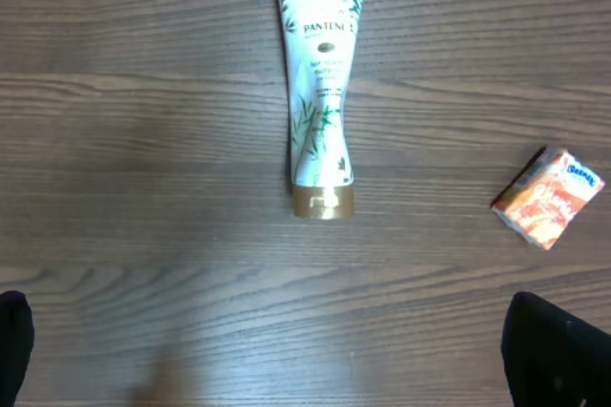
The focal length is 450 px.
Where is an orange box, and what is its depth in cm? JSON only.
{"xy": [549, 198], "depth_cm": 36.0}
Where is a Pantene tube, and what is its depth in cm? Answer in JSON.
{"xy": [320, 80], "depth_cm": 34.1}
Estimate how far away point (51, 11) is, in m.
0.356
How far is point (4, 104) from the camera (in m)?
0.362
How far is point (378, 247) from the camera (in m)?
0.396
